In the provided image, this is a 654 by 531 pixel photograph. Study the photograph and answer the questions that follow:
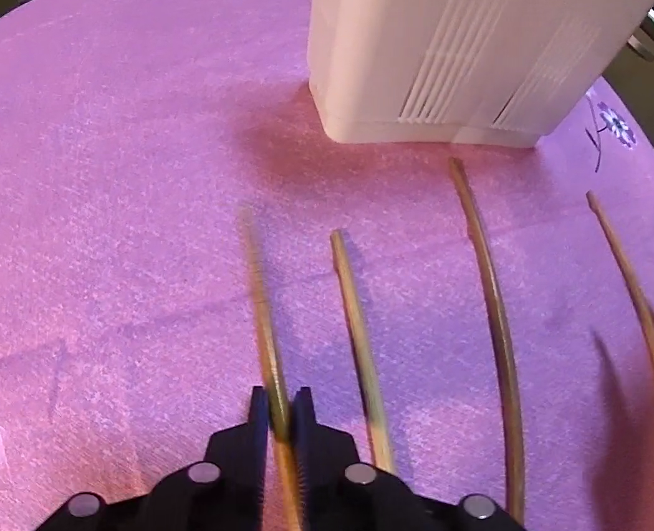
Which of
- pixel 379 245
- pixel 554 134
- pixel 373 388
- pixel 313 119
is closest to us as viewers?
pixel 373 388

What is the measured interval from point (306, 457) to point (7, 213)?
171 mm

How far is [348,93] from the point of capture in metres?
0.144

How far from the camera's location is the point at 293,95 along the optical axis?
18.5cm

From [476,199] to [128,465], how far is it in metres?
0.186

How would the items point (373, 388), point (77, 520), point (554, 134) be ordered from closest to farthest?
point (77, 520)
point (373, 388)
point (554, 134)

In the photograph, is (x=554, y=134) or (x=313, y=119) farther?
(x=554, y=134)

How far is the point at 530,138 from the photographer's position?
0.624 ft

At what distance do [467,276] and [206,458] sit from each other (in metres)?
0.126

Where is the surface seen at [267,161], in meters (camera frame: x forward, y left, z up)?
(0.164, 0.025, 0.046)

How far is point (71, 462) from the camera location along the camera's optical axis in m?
0.101

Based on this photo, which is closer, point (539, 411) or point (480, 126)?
point (539, 411)

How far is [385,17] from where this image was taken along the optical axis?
10.8 cm

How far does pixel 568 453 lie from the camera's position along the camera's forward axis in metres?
0.134

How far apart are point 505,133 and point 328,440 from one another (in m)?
0.178

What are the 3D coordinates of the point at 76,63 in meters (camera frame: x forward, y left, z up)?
(0.180, 0.151, 0.134)

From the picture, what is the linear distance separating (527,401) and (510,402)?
10 millimetres

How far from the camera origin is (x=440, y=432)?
130 millimetres

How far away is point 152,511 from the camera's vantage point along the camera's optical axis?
5.4 cm

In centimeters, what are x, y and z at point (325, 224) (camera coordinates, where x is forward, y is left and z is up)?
(15.6, 0.0, 1.7)

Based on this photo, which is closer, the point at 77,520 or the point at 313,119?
the point at 77,520

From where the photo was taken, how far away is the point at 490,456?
0.129 meters

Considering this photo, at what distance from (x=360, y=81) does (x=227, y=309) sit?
0.101m
